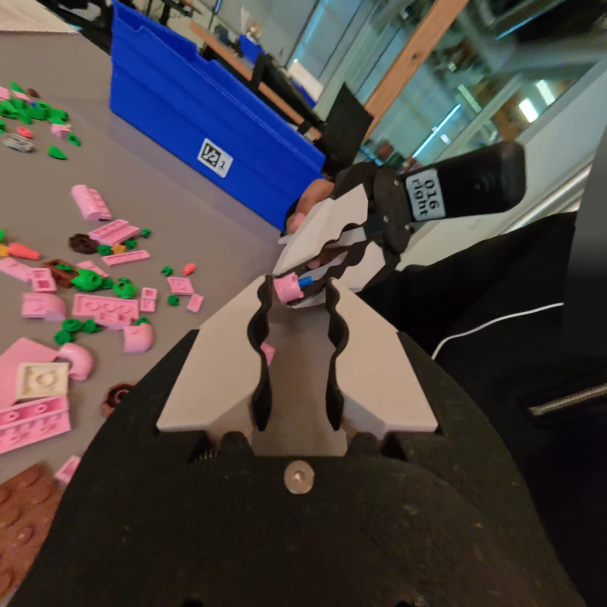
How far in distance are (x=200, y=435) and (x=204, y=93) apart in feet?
1.22

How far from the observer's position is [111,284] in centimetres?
16.9

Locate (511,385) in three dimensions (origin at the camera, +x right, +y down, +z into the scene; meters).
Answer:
(0.189, 0.074, 0.231)

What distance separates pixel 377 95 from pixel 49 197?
112.20 inches

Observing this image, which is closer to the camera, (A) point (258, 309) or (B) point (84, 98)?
(A) point (258, 309)

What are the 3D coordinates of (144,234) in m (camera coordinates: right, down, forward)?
(-0.134, -0.058, 0.214)

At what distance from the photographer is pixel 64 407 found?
111mm

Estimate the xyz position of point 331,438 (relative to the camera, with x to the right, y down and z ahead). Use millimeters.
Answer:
(22, 107, 202)

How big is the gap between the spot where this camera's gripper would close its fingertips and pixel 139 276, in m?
0.13

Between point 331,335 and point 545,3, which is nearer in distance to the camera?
point 331,335

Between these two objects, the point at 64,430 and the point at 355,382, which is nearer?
the point at 355,382

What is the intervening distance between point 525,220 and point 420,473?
3.30 m

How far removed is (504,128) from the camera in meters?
3.40

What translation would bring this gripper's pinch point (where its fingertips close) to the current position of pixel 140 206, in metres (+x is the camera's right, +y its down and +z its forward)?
(-0.154, -0.077, 0.088)

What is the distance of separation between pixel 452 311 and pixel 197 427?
0.38 m

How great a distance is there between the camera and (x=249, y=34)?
1.85 meters

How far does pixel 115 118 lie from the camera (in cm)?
31.8

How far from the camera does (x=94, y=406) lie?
126 mm

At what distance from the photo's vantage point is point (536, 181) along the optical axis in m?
2.41

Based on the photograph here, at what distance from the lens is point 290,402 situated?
200mm

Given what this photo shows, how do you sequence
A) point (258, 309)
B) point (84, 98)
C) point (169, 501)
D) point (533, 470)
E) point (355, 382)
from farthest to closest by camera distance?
point (84, 98), point (533, 470), point (258, 309), point (355, 382), point (169, 501)

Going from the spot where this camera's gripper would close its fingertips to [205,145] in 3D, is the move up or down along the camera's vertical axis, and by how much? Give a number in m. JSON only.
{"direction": "up", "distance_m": 0.192}

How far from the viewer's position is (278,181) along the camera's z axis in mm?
351

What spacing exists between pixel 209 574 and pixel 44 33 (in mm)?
614

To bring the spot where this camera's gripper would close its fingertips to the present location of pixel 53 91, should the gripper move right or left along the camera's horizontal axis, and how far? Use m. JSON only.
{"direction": "left", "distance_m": 0.270}

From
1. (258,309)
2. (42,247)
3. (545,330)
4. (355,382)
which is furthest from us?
(545,330)

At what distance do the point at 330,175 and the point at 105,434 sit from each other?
7.787 ft
